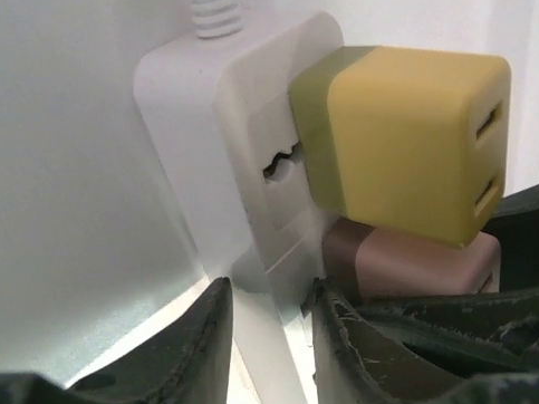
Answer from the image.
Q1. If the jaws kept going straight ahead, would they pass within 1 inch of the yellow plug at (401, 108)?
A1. no

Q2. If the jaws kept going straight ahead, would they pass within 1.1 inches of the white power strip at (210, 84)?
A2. no

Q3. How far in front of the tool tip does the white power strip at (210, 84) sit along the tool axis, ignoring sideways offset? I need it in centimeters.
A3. Roughly 0.7 centimeters.

